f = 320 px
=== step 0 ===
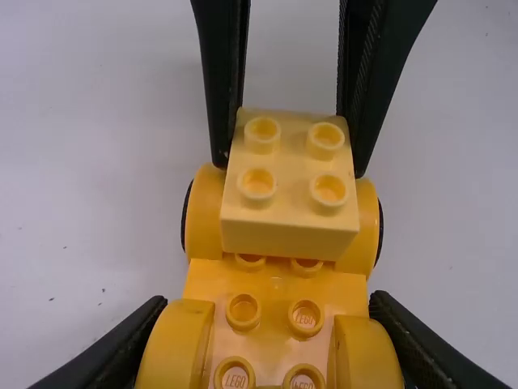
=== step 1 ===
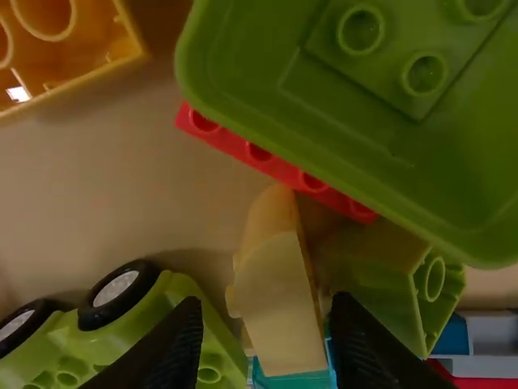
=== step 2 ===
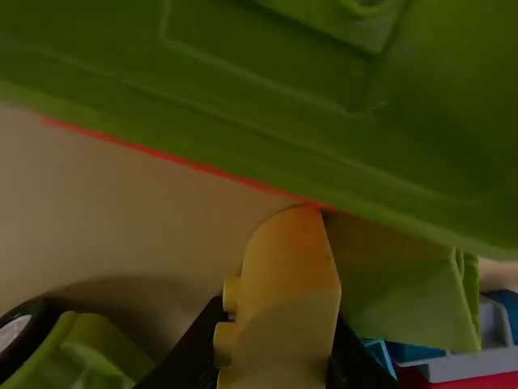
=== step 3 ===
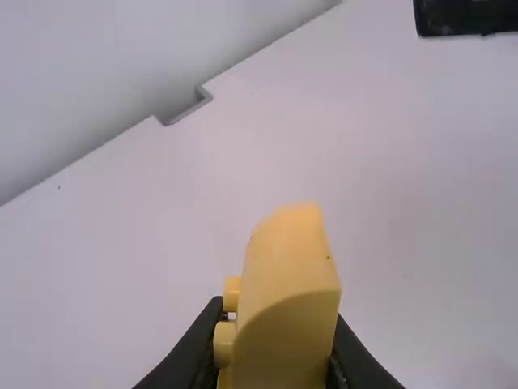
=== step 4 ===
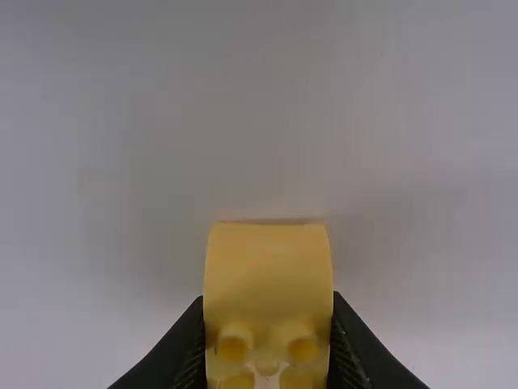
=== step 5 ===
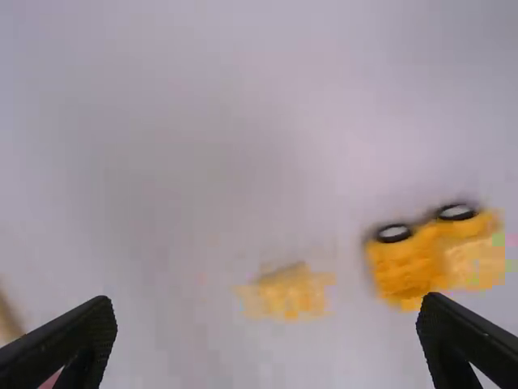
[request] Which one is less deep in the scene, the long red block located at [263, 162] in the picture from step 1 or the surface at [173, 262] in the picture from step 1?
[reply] For the long red block located at [263, 162] in the picture from step 1 versus the surface at [173, 262] in the picture from step 1, closer to the camera is the long red block located at [263, 162] in the picture from step 1.
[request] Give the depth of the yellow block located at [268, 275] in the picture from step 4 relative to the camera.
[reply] The distance from the camera to the yellow block located at [268, 275] in the picture from step 4 is 7.4 centimeters.
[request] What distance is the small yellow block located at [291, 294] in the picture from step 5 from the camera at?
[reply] Looking through the camera, the small yellow block located at [291, 294] in the picture from step 5 is about 23.8 centimeters away.
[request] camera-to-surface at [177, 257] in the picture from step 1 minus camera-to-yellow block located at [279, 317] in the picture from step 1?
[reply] Taking the yellow block located at [279, 317] in the picture from step 1 as the reference, the surface at [177, 257] in the picture from step 1 is farther away by 3.3 centimeters.
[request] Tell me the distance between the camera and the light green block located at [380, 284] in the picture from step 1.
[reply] The light green block located at [380, 284] in the picture from step 1 lies at roughly 8.4 centimeters from the camera.
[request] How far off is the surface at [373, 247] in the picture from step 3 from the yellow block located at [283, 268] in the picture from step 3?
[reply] The 3D distance between the yellow block located at [283, 268] in the picture from step 3 and the surface at [373, 247] in the picture from step 3 comes to 20.6 centimeters.
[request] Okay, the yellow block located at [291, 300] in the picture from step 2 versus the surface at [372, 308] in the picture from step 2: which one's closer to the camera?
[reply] Out of the yellow block located at [291, 300] in the picture from step 2 and the surface at [372, 308] in the picture from step 2, closest to the camera is the yellow block located at [291, 300] in the picture from step 2.
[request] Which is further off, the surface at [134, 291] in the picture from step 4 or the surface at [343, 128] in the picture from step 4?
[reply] As for the surface at [134, 291] in the picture from step 4 and the surface at [343, 128] in the picture from step 4, the farther away is the surface at [134, 291] in the picture from step 4.
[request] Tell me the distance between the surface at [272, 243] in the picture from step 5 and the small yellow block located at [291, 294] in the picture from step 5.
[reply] A straight line from the surface at [272, 243] in the picture from step 5 to the small yellow block located at [291, 294] in the picture from step 5 would be 4.2 centimeters long.
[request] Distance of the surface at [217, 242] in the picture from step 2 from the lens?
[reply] The distance between the lens and the surface at [217, 242] in the picture from step 2 is 8.9 centimeters.
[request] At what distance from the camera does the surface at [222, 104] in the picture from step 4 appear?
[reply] The surface at [222, 104] in the picture from step 4 is at a depth of 7.7 centimeters.
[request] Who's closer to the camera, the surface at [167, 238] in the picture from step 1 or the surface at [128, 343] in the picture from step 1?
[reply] Of the surface at [167, 238] in the picture from step 1 and the surface at [128, 343] in the picture from step 1, the lower depth value goes to the surface at [128, 343] in the picture from step 1.
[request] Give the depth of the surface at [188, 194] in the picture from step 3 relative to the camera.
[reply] The depth of the surface at [188, 194] in the picture from step 3 is 30.0 centimeters.
